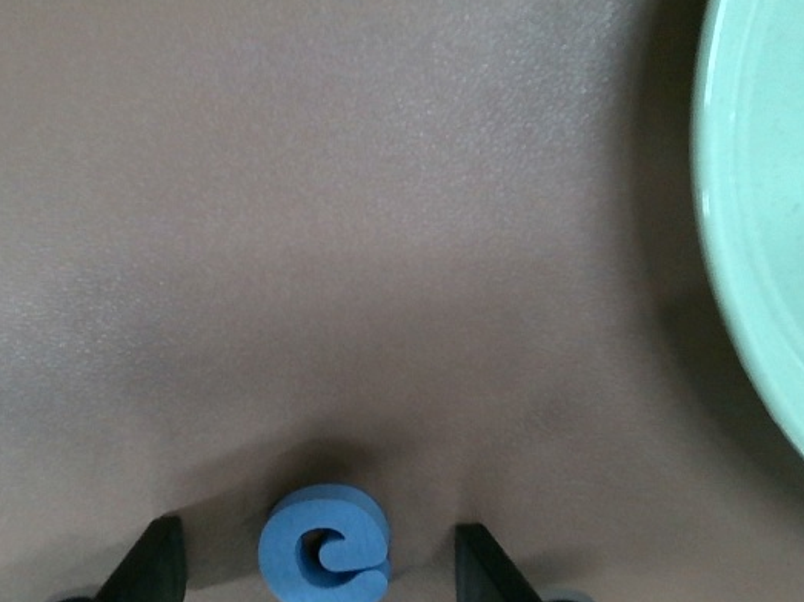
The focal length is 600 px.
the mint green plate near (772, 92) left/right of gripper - right
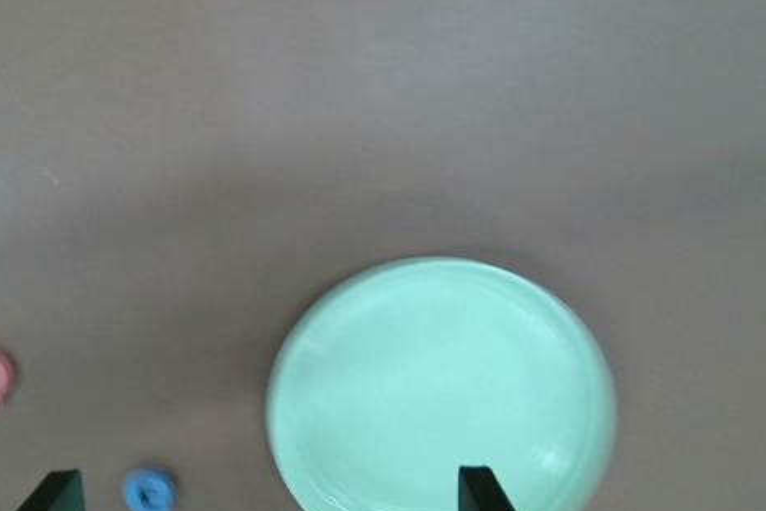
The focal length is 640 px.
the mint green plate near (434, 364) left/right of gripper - right
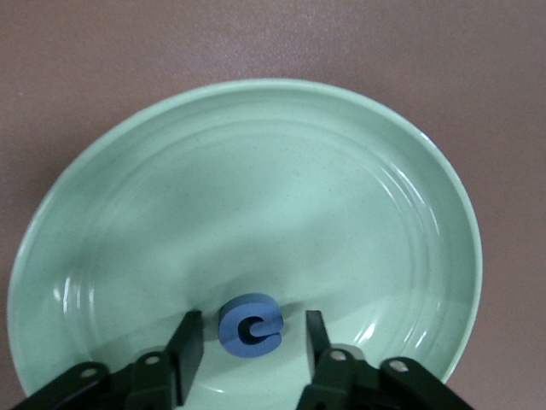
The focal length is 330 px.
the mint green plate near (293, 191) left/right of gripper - right
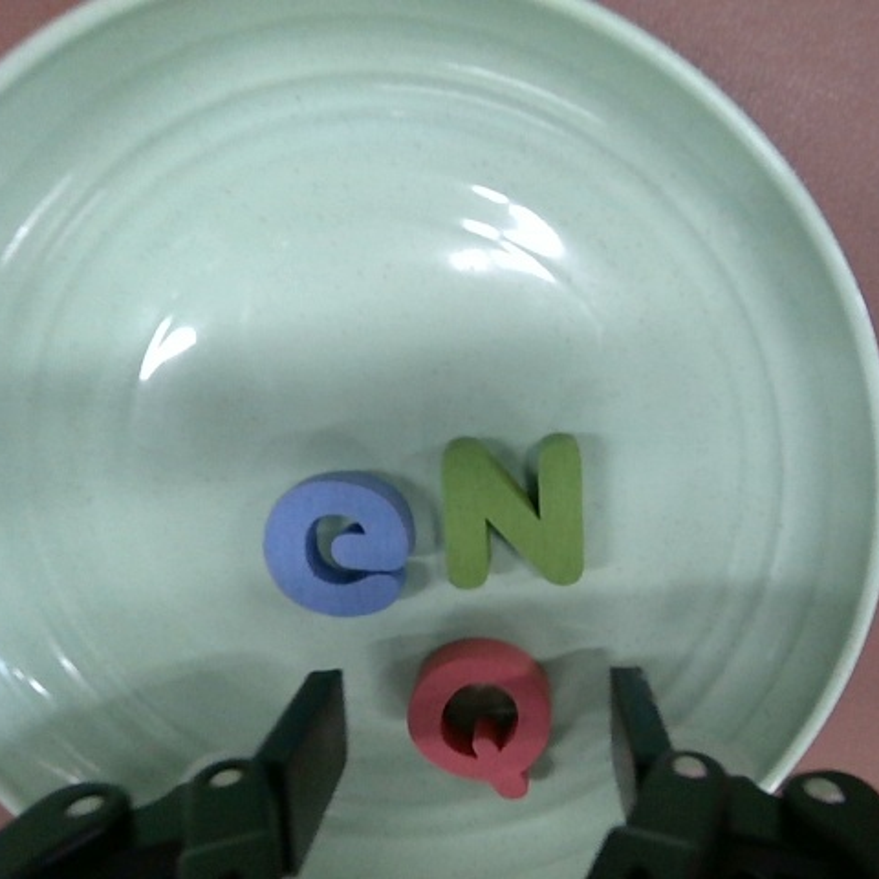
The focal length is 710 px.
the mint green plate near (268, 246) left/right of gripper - left
